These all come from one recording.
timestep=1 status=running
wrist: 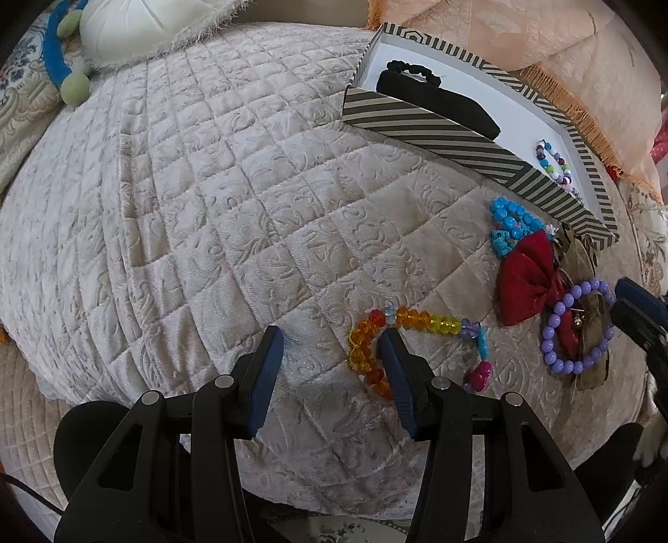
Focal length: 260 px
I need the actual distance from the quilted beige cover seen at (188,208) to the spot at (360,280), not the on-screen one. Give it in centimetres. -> I get 11.3 centimetres.
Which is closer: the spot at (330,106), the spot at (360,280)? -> I'd say the spot at (360,280).
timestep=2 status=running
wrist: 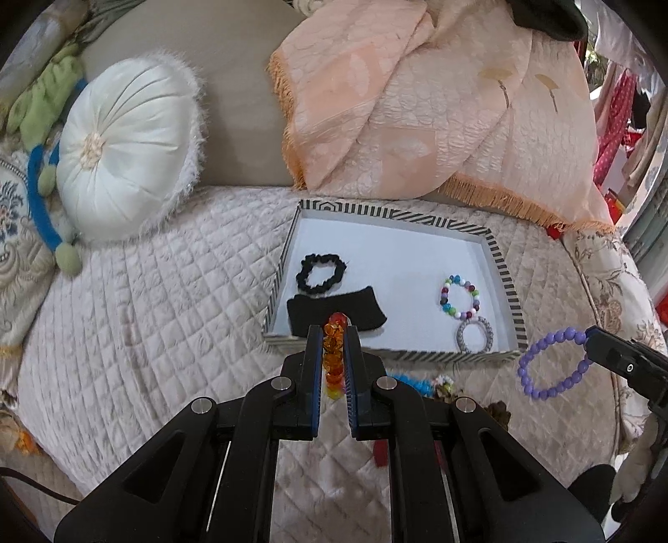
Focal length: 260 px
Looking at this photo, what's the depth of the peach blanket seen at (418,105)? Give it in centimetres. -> Maybe 34.9 centimetres.
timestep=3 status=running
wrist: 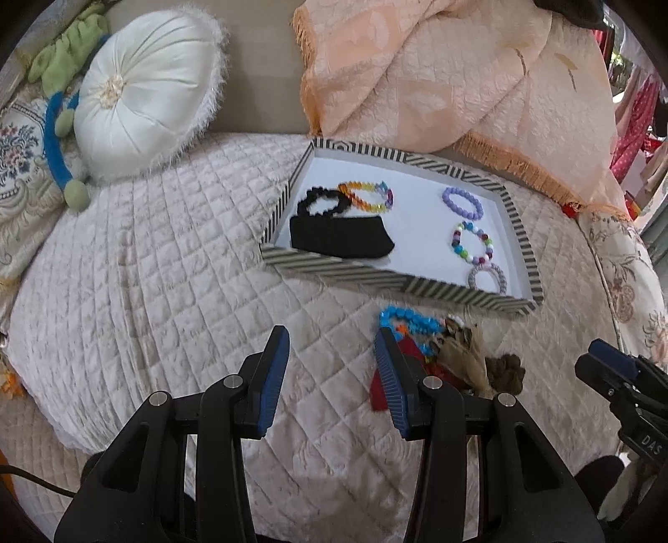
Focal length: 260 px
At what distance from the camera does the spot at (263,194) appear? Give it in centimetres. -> Its depth is about 33.9 centimetres.
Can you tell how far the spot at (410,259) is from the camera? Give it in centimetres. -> 28.6 centimetres, roughly.
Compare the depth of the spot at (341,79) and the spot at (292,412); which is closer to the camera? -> The spot at (292,412) is the nearer one.
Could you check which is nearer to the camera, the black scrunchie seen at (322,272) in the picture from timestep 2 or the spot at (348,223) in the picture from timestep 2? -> The black scrunchie seen at (322,272) in the picture from timestep 2, it seems.
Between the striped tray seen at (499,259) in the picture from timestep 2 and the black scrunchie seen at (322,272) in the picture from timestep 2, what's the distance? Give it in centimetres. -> 28.1 centimetres or so.
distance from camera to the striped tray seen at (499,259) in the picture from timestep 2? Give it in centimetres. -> Roughly 34.7 centimetres.
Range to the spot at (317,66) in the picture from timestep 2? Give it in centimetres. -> Around 32.7 centimetres.
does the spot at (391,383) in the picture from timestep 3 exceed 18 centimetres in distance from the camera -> no
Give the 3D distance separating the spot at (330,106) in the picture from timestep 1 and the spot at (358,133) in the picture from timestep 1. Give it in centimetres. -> roughly 4.1 centimetres
